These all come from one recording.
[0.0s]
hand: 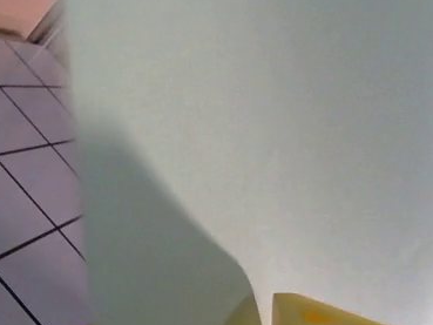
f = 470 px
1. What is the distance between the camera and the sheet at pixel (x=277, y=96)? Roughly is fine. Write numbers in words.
One hundred four millimetres.
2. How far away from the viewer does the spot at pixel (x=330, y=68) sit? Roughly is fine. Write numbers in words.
One hundred fourteen millimetres.
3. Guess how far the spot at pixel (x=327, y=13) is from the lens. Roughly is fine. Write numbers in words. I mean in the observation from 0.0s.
One hundred twelve millimetres.
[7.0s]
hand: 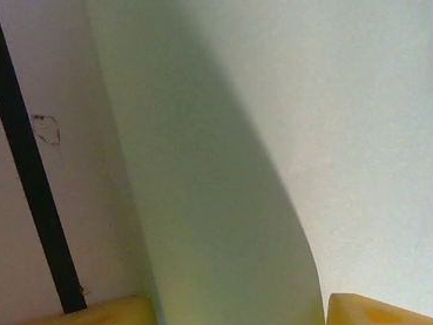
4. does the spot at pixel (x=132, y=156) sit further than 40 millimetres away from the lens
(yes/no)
Yes.
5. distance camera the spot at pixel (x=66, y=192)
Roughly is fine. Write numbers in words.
Seventy-nine millimetres.
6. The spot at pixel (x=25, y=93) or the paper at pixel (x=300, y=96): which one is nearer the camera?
The spot at pixel (x=25, y=93).
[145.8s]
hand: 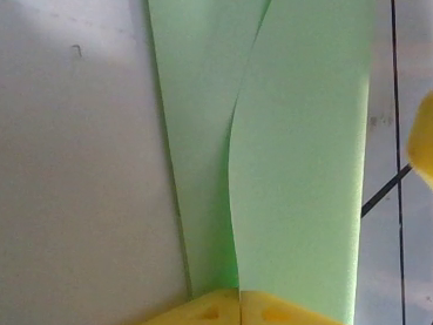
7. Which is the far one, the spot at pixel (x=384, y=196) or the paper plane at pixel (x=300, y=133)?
The spot at pixel (x=384, y=196).
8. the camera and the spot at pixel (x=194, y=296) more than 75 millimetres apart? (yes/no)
Yes.
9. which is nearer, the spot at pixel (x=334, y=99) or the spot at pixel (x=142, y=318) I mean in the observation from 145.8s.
The spot at pixel (x=142, y=318).
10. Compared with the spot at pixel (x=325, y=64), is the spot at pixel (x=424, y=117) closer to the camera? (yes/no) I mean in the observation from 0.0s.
No.
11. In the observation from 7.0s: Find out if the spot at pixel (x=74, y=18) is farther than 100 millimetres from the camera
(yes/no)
No.
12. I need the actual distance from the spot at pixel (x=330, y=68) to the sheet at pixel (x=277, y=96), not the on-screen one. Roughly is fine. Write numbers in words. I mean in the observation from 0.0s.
Twenty millimetres.
